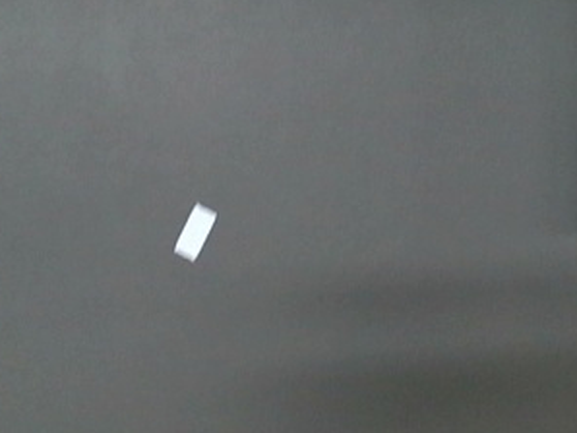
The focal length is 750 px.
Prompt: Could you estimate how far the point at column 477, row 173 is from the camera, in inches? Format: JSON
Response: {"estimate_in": 21.7}

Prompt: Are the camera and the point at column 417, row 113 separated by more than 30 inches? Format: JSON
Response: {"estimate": false}

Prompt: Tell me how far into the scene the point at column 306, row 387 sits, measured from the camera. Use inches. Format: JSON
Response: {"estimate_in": 22.5}

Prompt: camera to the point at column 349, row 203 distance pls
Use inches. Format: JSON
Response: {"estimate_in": 21.8}

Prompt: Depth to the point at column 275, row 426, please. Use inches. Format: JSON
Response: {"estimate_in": 22.7}

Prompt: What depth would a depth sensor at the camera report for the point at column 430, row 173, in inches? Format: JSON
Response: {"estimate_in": 21.7}

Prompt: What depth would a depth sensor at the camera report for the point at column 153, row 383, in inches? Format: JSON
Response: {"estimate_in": 22.5}

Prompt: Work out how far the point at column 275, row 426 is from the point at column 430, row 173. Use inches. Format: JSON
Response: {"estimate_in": 8.9}

